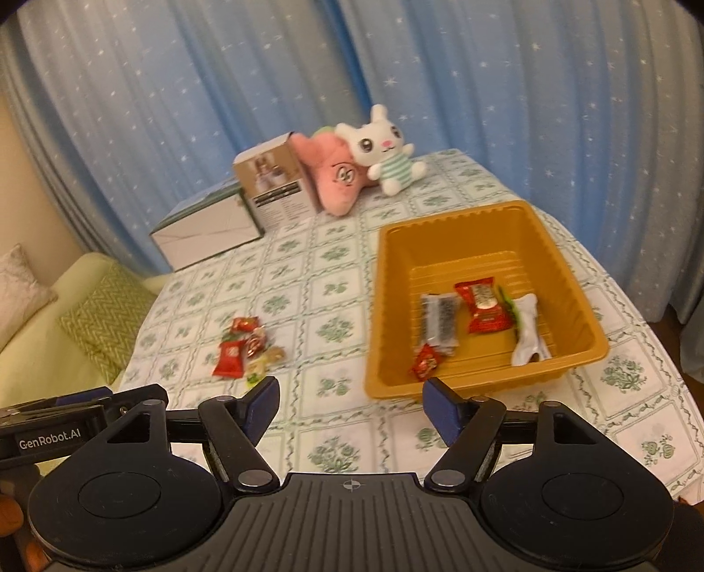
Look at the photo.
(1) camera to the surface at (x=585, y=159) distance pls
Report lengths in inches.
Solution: 28.5 inches.
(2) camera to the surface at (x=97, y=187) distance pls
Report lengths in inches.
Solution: 44.5 inches.
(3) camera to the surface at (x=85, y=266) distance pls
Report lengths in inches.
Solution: 46.2 inches.
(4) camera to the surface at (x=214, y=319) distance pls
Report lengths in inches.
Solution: 21.8 inches.
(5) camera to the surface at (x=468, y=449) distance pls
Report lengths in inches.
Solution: 2.6 inches.
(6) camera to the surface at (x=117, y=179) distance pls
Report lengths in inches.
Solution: 42.9 inches.
